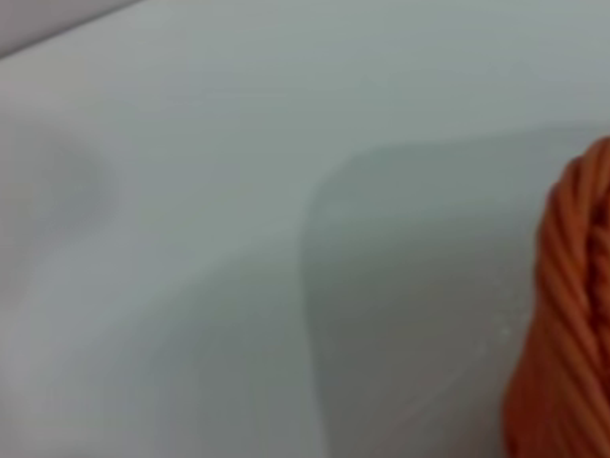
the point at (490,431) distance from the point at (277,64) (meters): 0.122
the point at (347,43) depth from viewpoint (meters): 0.296
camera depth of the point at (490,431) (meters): 0.264
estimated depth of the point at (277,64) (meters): 0.288
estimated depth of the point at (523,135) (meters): 0.300
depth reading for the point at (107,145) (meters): 0.266
